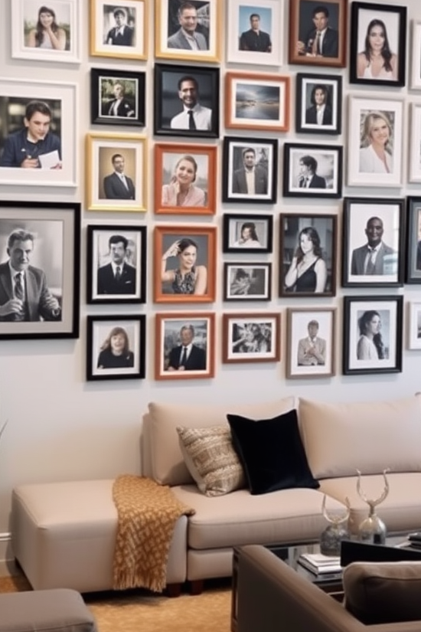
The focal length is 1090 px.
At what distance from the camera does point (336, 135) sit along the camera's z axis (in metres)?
5.72

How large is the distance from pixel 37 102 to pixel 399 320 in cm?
225

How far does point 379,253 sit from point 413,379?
74 cm

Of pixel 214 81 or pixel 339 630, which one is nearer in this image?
pixel 339 630

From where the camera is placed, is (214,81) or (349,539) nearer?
(349,539)

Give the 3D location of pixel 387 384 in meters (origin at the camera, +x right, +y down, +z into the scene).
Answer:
(0.97, 0.37, 5.96)

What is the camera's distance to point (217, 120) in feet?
18.0

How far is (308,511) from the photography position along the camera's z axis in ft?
15.8

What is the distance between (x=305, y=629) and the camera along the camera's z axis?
8.85 ft

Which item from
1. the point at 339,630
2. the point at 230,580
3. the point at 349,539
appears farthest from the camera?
the point at 230,580

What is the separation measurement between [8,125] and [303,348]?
190 cm

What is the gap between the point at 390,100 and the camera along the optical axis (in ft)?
19.1

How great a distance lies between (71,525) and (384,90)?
2850 mm

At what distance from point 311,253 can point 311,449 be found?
1053mm

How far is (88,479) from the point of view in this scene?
540cm

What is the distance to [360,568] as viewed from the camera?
264cm

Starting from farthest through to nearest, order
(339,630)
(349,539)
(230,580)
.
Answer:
(230,580) → (349,539) → (339,630)

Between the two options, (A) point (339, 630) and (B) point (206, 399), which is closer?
(A) point (339, 630)

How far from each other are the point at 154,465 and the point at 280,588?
7.75ft

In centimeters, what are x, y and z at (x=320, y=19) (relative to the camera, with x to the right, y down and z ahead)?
(58, -155, 563)

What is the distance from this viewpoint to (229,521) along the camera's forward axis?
186 inches

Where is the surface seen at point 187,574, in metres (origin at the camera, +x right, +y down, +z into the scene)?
(-0.10, 1.11, 4.77)

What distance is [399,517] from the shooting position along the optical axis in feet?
16.1
